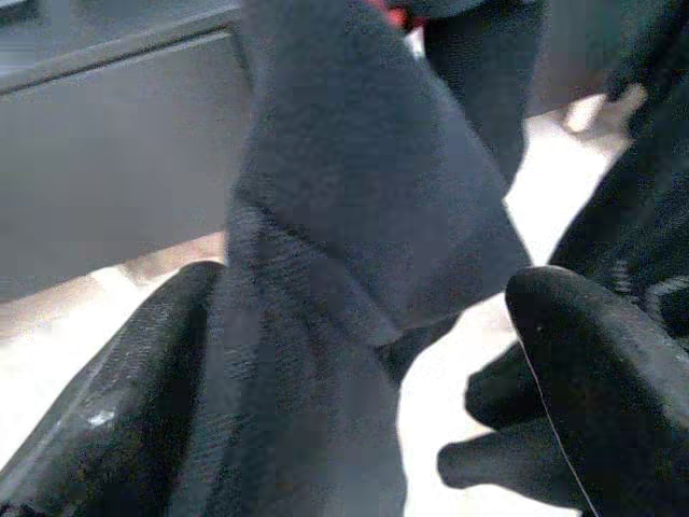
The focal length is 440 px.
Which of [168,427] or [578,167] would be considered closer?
[168,427]

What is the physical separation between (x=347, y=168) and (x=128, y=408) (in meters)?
0.05

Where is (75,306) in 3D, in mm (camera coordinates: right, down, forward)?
(-559, 98, 889)

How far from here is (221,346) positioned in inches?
2.86

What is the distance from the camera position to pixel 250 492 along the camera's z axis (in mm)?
73

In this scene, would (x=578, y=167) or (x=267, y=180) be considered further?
(x=578, y=167)

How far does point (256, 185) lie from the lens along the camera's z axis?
7.6cm

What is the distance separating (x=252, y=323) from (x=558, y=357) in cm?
5.6

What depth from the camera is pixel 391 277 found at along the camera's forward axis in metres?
0.10

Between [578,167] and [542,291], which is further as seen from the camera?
[578,167]

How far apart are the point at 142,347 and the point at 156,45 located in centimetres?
49.2

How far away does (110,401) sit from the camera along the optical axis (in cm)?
5.8

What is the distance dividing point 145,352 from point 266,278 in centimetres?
2.4

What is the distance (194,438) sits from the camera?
0.07 metres

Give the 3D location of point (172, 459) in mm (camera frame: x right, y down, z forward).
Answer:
(-26, 29, 64)

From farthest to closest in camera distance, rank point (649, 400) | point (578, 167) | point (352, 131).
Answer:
point (578, 167), point (352, 131), point (649, 400)

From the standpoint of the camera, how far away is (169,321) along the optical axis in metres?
0.07

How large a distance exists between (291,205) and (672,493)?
0.07 meters

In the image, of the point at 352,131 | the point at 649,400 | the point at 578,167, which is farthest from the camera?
the point at 578,167

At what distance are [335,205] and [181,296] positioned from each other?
0.105 ft

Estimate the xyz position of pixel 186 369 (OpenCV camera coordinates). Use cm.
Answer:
(-2.5, 1.7, 6.7)

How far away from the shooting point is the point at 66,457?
0.05 meters

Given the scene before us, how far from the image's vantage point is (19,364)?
2.787 ft
